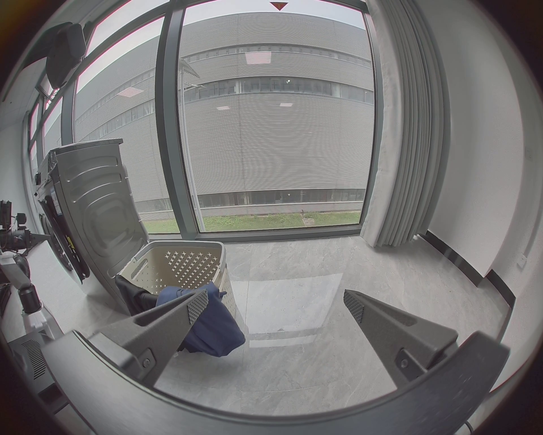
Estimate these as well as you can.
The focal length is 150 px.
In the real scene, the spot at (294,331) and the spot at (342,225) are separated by 38.3 inches, point to point.
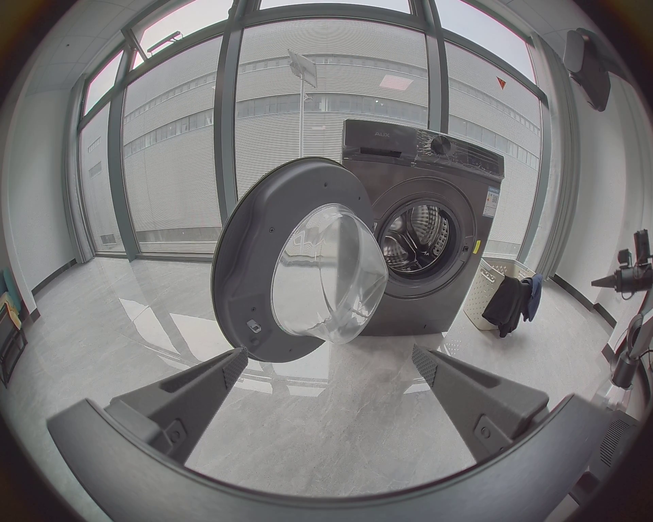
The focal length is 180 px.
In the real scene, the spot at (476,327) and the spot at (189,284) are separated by 74.2 inches, point to point.
